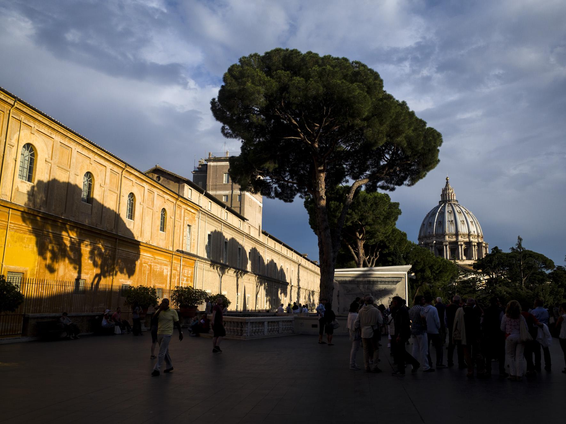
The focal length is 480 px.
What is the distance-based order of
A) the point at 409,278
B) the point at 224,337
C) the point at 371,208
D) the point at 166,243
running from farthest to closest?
the point at 409,278 > the point at 371,208 > the point at 166,243 > the point at 224,337

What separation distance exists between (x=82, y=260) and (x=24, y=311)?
4.64 metres

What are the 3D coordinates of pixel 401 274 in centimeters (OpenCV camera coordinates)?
(647, 340, 2607)

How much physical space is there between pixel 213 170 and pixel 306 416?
5305cm

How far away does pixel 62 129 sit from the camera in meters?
20.8

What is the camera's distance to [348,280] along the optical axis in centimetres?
2656

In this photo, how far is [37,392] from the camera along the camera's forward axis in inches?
289

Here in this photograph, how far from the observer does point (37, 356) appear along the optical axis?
12.3m

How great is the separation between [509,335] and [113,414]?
267 inches

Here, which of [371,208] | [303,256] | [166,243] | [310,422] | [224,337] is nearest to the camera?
[310,422]

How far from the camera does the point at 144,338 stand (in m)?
19.2

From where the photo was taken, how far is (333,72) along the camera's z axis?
20.9 m

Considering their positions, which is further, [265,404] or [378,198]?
[378,198]

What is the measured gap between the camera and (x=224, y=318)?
19061 millimetres

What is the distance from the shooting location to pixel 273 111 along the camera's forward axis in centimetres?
2214

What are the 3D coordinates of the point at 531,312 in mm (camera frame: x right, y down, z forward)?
(5876, 2387, 11199)

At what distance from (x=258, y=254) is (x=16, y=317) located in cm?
3317

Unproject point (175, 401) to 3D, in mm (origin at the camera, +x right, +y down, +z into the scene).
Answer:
(-1510, 2650, 6745)

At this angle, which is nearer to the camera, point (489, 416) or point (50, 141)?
point (489, 416)

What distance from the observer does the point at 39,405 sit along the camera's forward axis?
6411mm

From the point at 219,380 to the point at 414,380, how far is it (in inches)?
140

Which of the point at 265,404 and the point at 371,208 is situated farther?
the point at 371,208

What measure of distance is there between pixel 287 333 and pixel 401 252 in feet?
94.9
